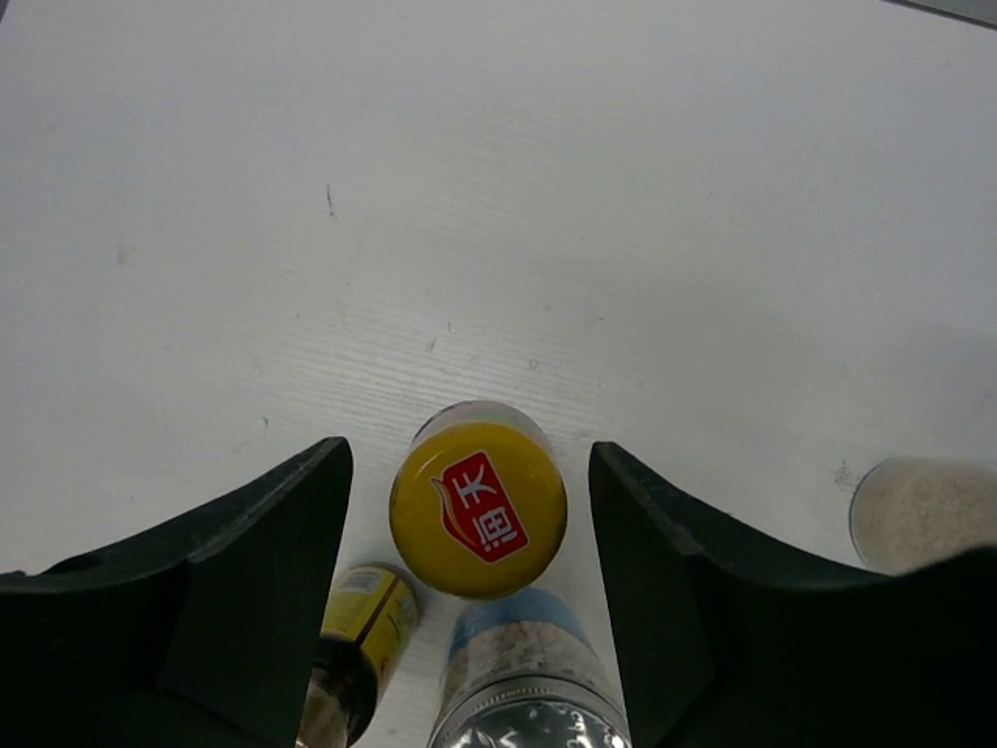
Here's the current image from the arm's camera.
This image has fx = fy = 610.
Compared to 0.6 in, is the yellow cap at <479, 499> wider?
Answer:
yes
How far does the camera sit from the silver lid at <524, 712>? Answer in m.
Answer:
0.144 m, roughly.
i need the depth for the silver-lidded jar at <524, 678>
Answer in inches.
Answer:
Somewhere near 6.0 in.
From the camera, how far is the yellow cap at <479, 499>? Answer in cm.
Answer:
It's 10.8 cm away.
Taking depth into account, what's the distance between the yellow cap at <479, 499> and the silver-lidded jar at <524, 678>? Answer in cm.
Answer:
About 7.1 cm, straight-line.
